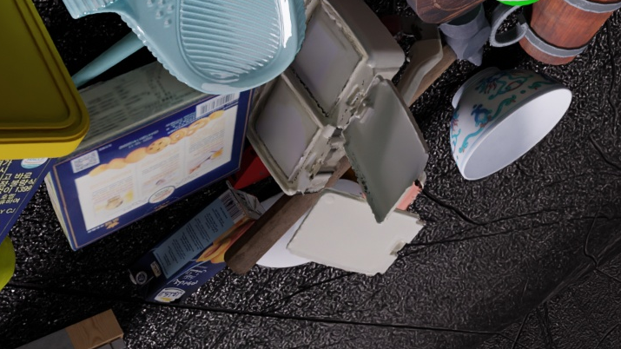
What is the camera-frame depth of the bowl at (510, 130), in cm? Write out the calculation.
Edge pixels: (451, 102), (571, 102)
Real size across the view ≈ 13.0 cm
Size in the image = 571 - 451 = 120 px
Focal length ≈ 800 px
Depth = focal length · real size / size in the image = 800 · 13.0 / 120 = 86.7 cm
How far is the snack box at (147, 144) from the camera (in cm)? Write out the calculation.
Edge pixels: (48, 191), (251, 91)
Real size across the view ≈ 15.8 cm
Size in the image = √((251 - 48)² + (191 - 91)²) = 226 px
Depth = focal length · real size / size in the image = 800 · 15.8 / 226 = 55.9 cm
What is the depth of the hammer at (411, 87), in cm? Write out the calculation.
Edge pixels: (228, 266), (486, 17)
Real size across the view ≈ 32.5 cm
Size in the image = √((486 - 228)² + (266 - 17)²) = 359 px
Depth = focal length · real size / size in the image = 800 · 32.5 / 359 = 72.4 cm
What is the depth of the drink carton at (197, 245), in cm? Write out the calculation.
Edge pixels: (144, 294), (260, 202)
Real size across the view ≈ 14.1 cm
Size in the image = √((260 - 144)² + (294 - 202)²) = 148 px
Depth = focal length · real size / size in the image = 800 · 14.1 / 148 = 76.2 cm
